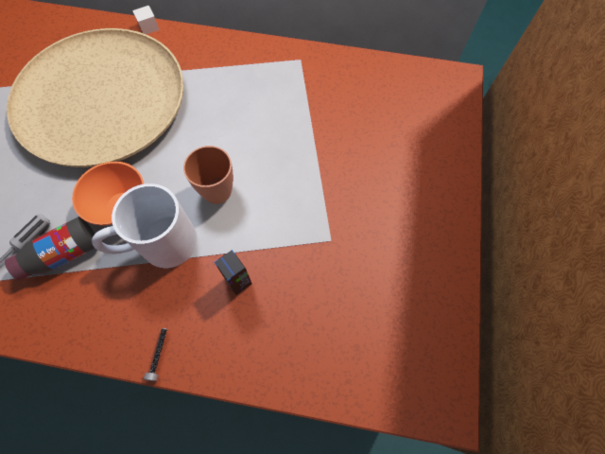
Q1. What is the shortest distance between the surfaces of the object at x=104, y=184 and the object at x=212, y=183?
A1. 5.6 centimeters

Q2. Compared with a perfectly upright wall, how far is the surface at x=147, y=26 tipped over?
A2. 1°

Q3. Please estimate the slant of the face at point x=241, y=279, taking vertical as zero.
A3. 0°

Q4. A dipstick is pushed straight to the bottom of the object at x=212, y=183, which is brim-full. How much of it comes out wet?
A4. 6.0 centimeters

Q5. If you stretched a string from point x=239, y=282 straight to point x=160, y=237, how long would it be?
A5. 10.0 centimeters

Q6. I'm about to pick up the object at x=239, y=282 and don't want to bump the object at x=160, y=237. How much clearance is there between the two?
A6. 5.3 centimeters

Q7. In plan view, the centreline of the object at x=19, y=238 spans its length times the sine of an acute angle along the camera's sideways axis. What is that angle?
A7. 33°

